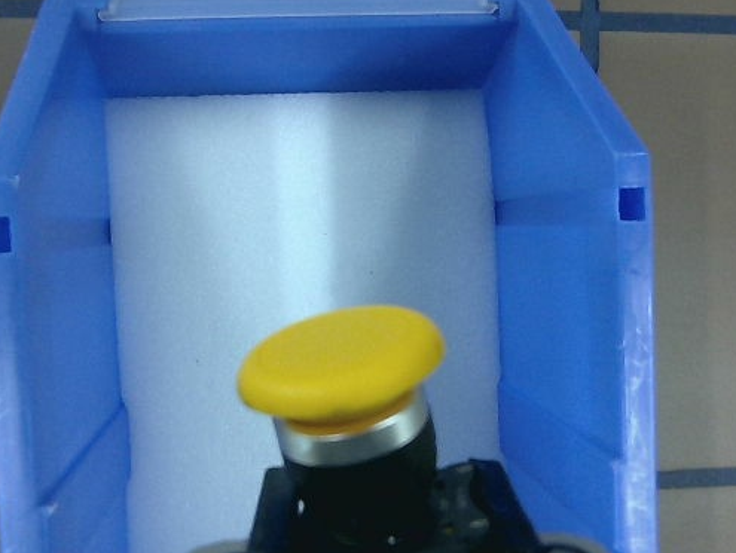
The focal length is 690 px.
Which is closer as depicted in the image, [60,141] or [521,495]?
[60,141]

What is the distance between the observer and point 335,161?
1.022 feet

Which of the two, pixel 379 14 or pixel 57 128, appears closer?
pixel 57 128

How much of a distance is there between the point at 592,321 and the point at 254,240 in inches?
5.80

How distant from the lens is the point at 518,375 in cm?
30.6

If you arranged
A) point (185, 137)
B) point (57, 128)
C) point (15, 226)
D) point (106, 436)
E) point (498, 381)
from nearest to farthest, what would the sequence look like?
1. point (15, 226)
2. point (57, 128)
3. point (106, 436)
4. point (185, 137)
5. point (498, 381)

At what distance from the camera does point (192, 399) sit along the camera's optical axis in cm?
30.6

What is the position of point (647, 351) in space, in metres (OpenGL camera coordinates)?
(0.086, -0.023, -0.220)

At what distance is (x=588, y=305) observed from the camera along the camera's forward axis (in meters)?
0.24

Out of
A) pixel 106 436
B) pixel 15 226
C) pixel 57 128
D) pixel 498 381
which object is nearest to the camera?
pixel 15 226

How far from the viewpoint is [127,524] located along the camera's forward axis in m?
0.30

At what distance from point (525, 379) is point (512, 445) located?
0.03 metres

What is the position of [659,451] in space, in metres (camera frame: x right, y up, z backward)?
(0.152, -0.091, -0.372)

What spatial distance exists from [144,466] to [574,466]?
0.592ft

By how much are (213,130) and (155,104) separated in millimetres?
27

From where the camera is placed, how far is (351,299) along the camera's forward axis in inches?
12.40

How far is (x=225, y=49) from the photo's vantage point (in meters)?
0.28

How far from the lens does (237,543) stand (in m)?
0.12

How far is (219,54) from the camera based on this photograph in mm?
278

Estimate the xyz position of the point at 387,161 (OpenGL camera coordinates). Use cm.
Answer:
(0.9, 5.3, -31.4)

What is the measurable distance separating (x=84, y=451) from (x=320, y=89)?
0.18 meters

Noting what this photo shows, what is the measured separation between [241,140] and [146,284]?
0.08 meters

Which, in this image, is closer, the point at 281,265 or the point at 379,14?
the point at 379,14
